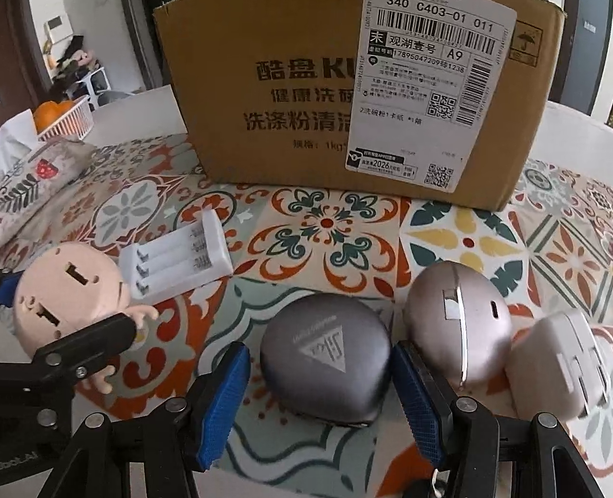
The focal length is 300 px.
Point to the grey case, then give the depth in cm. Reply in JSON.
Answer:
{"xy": [325, 363], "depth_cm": 9.9}

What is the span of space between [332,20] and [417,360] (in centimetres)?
15.7

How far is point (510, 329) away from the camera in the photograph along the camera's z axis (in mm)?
105

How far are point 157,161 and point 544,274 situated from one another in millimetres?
364

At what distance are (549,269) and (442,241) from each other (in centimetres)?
8.0

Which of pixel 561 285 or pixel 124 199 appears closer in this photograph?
pixel 561 285

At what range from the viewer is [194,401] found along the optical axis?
0.250ft

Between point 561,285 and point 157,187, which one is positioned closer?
point 561,285

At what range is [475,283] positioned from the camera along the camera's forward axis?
0.379ft

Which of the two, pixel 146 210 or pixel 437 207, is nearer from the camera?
pixel 437 207

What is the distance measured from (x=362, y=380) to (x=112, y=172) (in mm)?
356

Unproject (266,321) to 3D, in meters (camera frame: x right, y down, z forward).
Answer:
(-0.021, 0.037, 0.146)

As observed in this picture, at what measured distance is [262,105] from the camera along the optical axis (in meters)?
0.164

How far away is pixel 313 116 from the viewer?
0.532 ft

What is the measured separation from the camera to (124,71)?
1338 mm

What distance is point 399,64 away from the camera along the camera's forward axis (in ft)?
0.405

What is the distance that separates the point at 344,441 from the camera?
0.104m

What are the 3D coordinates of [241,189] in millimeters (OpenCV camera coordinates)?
(-51, -47, 225)
